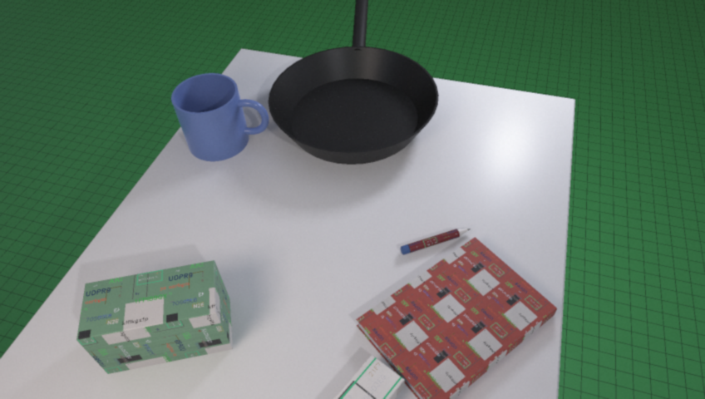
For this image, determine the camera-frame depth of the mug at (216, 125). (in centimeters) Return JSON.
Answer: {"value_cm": 69.0}
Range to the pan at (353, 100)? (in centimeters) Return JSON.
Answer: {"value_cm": 80.6}
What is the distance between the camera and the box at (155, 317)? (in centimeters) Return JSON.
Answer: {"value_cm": 49.1}
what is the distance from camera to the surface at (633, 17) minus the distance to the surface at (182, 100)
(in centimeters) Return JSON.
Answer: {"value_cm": 143.2}
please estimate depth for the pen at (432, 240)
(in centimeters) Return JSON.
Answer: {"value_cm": 61.9}
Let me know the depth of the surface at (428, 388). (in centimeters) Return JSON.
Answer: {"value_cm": 50.0}
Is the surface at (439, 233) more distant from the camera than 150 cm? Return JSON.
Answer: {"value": false}
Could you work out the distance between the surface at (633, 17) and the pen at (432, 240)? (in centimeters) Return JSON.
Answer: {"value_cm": 202.0}
